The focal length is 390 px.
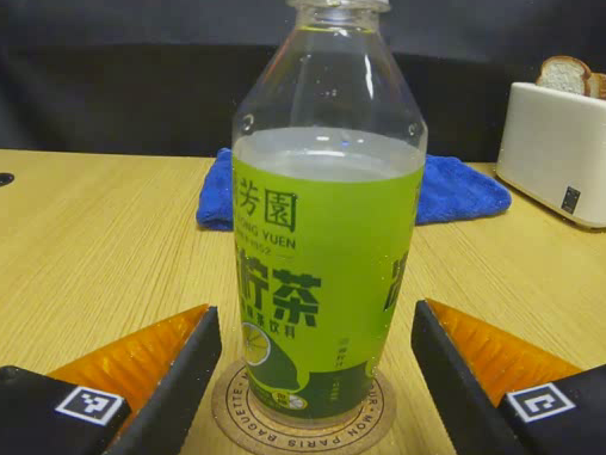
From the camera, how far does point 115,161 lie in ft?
1.466

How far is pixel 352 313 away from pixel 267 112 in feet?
0.221

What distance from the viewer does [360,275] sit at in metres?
0.101

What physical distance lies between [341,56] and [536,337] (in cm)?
22.1

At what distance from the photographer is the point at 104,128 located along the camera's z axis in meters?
0.458

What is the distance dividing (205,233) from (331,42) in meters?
0.247

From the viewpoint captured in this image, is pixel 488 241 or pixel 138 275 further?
pixel 488 241

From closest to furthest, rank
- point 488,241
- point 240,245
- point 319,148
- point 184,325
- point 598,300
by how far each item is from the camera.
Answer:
point 319,148 < point 240,245 < point 184,325 < point 598,300 < point 488,241

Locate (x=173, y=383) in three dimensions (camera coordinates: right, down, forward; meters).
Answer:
(-0.038, 0.055, 0.102)

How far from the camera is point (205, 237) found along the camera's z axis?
30.5 centimetres

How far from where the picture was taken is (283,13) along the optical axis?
384 millimetres

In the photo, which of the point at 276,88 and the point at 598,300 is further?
the point at 598,300

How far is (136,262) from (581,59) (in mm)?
652

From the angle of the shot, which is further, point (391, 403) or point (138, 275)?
point (138, 275)

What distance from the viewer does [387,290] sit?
4.37 inches

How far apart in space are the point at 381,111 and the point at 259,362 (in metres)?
0.102

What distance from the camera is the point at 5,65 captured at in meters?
0.400

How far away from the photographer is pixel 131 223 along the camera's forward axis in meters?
0.311

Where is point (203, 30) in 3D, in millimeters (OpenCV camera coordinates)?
(-125, -265, 392)

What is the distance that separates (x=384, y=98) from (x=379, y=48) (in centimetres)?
1.8

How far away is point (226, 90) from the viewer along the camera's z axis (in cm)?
43.0

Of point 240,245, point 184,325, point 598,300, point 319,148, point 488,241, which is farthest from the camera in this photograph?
point 488,241

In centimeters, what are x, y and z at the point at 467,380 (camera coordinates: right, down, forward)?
(4.7, 5.3, 9.7)
